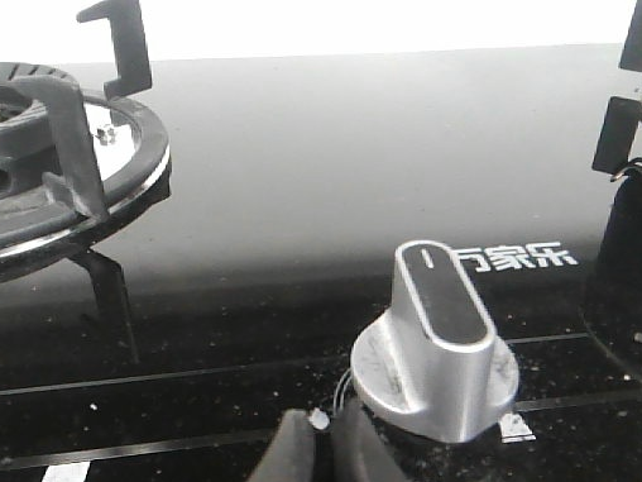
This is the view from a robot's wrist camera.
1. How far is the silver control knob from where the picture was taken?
Approx. 13.4 centimetres
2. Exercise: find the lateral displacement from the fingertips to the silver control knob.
2.5 centimetres right
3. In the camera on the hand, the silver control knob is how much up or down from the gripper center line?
0.9 centimetres up
